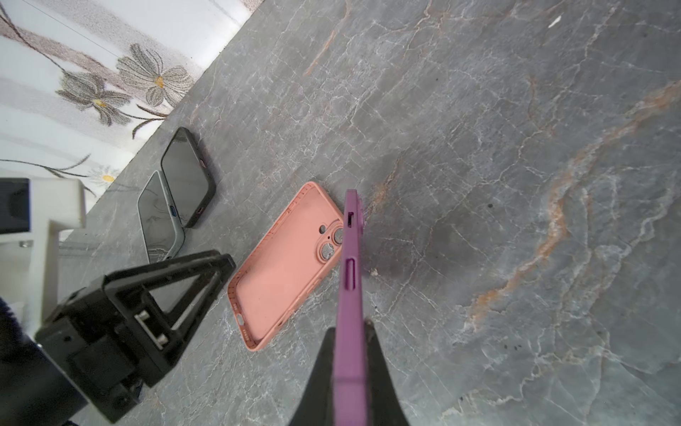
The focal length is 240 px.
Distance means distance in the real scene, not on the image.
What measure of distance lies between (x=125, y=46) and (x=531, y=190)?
56.7 cm

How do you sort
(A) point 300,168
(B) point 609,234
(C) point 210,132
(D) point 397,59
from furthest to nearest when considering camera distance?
(C) point 210,132 > (A) point 300,168 > (D) point 397,59 > (B) point 609,234

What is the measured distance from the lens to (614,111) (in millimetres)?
137

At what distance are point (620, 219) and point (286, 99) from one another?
293 mm

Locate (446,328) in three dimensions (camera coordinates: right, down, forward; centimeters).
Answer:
(6.3, 7.6, 15.7)

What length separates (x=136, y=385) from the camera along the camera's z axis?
6.00 inches

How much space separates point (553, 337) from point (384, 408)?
12.6 centimetres

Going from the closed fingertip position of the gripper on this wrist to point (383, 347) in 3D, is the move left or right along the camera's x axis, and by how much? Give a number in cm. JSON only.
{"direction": "right", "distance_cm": 2.5}

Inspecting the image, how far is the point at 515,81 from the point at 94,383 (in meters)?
0.313

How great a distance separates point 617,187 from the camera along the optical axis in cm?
13.0

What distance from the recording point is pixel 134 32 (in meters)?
0.370

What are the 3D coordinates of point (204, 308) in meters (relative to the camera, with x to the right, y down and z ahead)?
(-0.116, 0.078, 0.192)

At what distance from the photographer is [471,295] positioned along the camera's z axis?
0.505 ft

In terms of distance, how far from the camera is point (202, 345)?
27.1 cm

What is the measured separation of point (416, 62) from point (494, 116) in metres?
0.081

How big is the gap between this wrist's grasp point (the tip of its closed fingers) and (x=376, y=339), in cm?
1.3

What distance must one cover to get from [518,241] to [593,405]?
0.262 feet

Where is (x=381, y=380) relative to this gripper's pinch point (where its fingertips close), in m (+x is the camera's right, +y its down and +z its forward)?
(0.010, -0.004, -0.026)

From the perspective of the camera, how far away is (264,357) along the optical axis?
0.225 m

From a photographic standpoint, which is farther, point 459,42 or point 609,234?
point 459,42

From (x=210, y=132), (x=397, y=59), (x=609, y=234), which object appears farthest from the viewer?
(x=210, y=132)

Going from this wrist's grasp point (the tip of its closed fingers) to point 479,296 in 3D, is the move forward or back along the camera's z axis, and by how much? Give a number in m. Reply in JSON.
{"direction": "forward", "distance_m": 0.058}

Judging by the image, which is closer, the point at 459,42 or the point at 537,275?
the point at 537,275

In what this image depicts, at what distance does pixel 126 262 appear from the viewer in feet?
1.338

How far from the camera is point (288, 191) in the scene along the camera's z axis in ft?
0.827

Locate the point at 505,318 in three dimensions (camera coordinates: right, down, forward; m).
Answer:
(0.092, 0.064, 0.143)

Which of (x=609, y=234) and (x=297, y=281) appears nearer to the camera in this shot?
(x=609, y=234)
